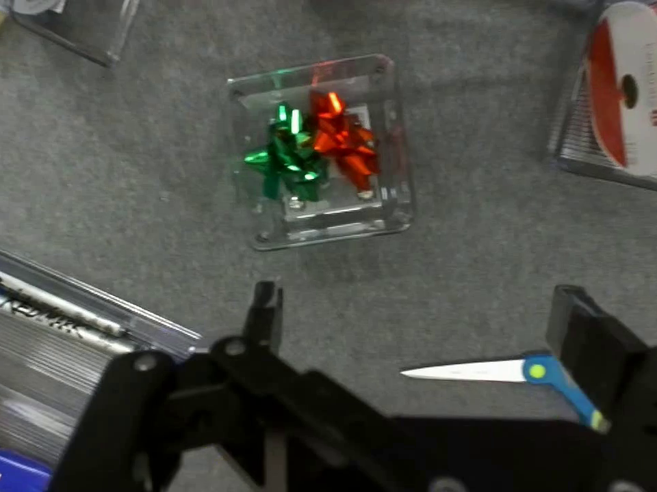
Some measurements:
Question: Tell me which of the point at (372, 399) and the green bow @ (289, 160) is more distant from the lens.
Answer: the point at (372, 399)

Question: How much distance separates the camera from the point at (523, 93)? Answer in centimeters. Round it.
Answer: about 35cm

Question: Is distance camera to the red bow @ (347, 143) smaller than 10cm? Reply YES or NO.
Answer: NO

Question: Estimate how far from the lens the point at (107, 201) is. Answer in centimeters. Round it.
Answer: about 38cm

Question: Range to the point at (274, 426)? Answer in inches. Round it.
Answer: about 4in

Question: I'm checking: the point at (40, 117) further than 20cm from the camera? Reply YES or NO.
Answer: YES

